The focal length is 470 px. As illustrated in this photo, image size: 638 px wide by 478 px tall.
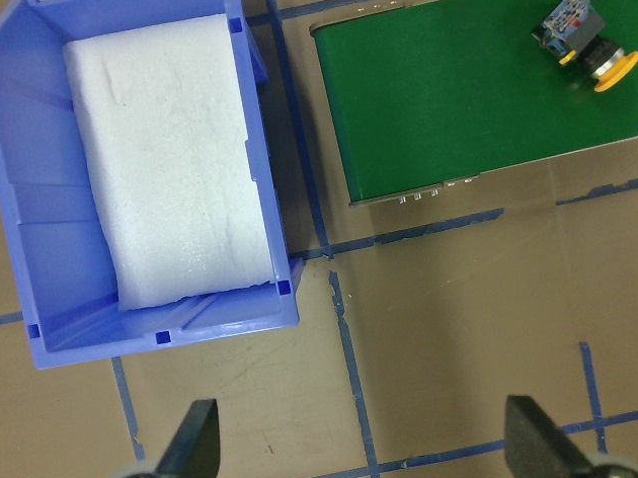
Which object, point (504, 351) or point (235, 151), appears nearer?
point (235, 151)

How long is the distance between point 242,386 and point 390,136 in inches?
11.60

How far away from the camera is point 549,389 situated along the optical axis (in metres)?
0.49

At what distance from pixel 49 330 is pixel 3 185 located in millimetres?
112

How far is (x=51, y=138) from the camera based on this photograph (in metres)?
0.40

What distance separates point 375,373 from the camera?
48.8 cm

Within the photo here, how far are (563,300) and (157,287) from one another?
0.41 m

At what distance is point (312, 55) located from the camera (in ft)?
1.53

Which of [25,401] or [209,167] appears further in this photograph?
[25,401]

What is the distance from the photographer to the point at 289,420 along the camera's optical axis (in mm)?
493

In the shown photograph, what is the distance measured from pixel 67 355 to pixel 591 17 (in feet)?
1.61

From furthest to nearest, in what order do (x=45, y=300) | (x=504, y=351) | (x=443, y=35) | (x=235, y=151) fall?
(x=504, y=351)
(x=235, y=151)
(x=443, y=35)
(x=45, y=300)

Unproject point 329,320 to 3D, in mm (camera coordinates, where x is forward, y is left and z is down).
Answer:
(485, -11, 84)

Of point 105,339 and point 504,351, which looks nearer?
point 105,339

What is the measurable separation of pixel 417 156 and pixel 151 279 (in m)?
0.27

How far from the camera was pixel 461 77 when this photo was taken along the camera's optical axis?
15.67 inches

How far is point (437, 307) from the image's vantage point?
48.2 cm

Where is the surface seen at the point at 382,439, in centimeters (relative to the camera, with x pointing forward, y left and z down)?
(49.3, -6.7, 21.1)

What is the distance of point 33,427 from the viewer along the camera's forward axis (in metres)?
0.50

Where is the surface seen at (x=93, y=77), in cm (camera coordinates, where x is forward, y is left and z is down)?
(44.2, 21.2, -15.2)

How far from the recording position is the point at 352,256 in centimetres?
48.0

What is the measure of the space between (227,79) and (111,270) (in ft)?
0.71

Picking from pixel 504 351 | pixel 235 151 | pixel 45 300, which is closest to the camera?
pixel 45 300
